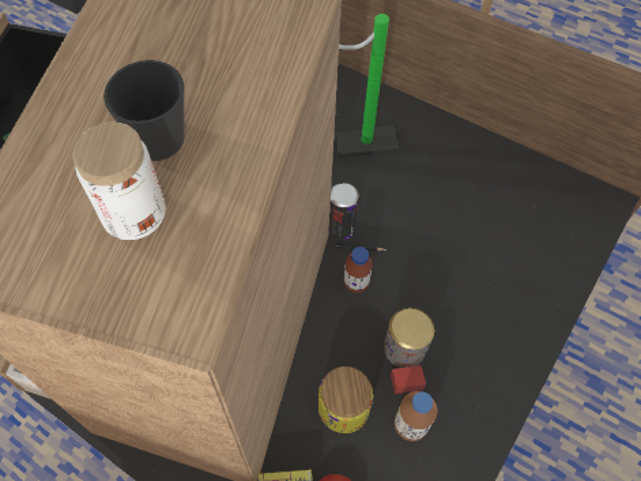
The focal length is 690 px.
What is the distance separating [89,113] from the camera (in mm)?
759

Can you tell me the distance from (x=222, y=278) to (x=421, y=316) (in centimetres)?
61.1

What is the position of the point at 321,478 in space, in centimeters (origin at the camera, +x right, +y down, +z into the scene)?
(0.0, 38.4, 114.9)

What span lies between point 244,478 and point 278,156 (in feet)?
2.036

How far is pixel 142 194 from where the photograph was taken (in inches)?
24.59

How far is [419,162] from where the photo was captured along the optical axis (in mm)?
1490

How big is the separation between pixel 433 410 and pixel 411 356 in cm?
11.3

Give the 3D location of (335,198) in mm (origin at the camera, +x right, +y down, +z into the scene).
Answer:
(26, -78, 1290)

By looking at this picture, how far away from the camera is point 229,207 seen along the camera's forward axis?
704 millimetres

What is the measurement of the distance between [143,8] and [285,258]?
1.189ft

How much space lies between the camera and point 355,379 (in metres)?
1.156

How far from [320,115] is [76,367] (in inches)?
17.27

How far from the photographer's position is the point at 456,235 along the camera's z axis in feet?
4.631

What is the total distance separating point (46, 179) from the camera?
0.717 m

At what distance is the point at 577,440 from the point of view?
1860 millimetres

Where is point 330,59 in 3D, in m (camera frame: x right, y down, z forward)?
(0.012, -0.230, 0.881)

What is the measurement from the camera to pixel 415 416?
44.31 inches
